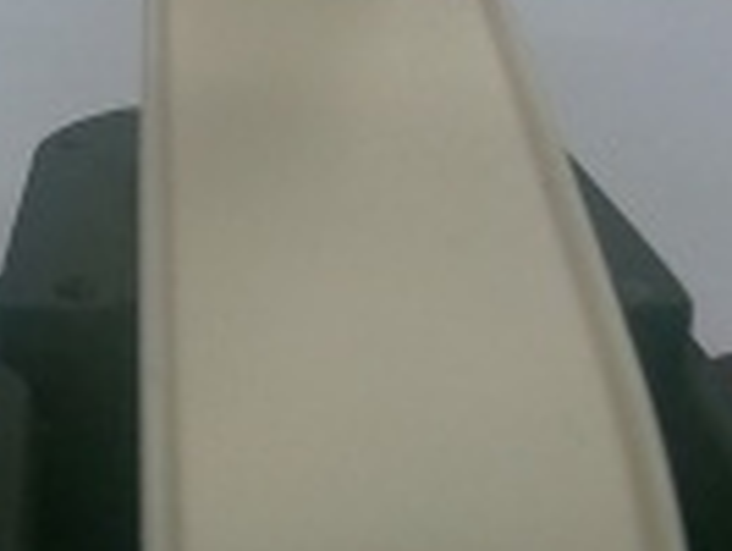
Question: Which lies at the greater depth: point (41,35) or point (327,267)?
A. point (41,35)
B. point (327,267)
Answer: A

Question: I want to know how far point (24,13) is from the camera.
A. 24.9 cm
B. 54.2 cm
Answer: A

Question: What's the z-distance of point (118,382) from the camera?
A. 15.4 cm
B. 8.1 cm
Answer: B

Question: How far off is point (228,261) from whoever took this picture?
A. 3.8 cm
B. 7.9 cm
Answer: B

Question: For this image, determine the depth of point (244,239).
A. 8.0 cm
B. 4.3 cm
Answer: A

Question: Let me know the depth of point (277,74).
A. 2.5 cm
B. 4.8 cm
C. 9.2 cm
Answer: C

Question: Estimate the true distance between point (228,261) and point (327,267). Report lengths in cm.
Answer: 0.7 cm.

